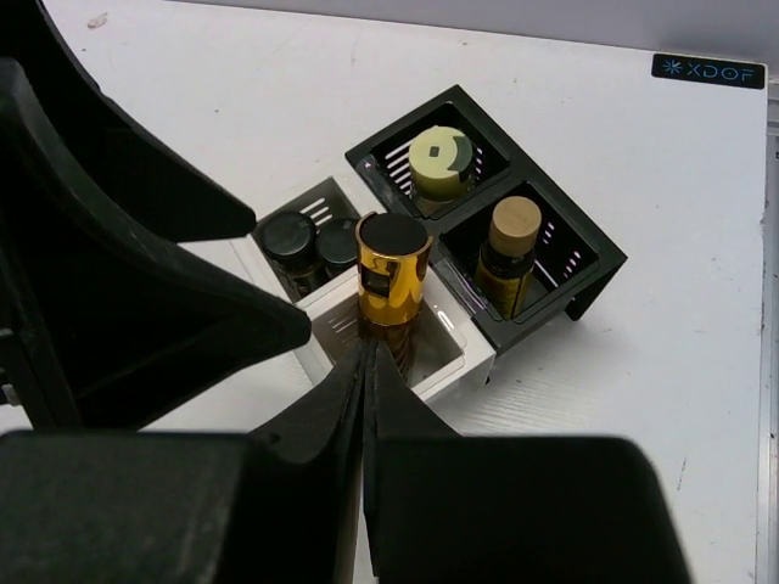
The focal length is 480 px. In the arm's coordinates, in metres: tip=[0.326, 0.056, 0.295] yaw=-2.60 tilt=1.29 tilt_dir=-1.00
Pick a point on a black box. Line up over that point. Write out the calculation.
Black box: pixel (577, 262)
Spot straight below the gripper: (424, 447)
Offset right in the picture ≈ 0.119 m
Offset up in the picture ≈ 0.115 m
Picture right, in the arm's axes = (cos(yaw), sin(yaw)) = (cos(-2.60), sin(-2.60)) = (-0.857, -0.516)
Picture up, in the arm's axes = (-sin(yaw), cos(yaw)) = (0.516, -0.857)
Move = offset right · picture right + offset up · picture up = 0.119 · (-0.857, -0.516) + 0.115 · (0.516, -0.857) = (-0.043, -0.160) m
Target = tip + move = (0.326, 0.056) + (-0.043, -0.160) = (0.283, -0.104) m
Distance to move = √((-0.043)² + (-0.160)²) = 0.166 m
Lined up before moving (within 0.02 m)? 0.166 ≥ 0.02, so no
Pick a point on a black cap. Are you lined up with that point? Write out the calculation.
Black cap: pixel (336, 242)
Spot straight below the gripper: (424, 447)
Offset right in the picture ≈ -0.051 m
Offset up in the picture ≈ 0.125 m
Picture right, in the arm's axes = (cos(yaw), sin(yaw)) = (cos(-2.60), sin(-2.60)) = (-0.857, -0.516)
Picture up, in the arm's axes = (-sin(yaw), cos(yaw)) = (0.516, -0.857)
Move = offset right · picture right + offset up · picture up = -0.051 · (-0.857, -0.516) + 0.125 · (0.516, -0.857) = (0.108, -0.081) m
Target = tip + move = (0.326, 0.056) + (0.108, -0.081) = (0.434, -0.025) m
Distance to move = √(0.108² + (-0.081)²) = 0.135 m
Lined up (within 0.02 m)? 0.135 ≥ 0.02, so no
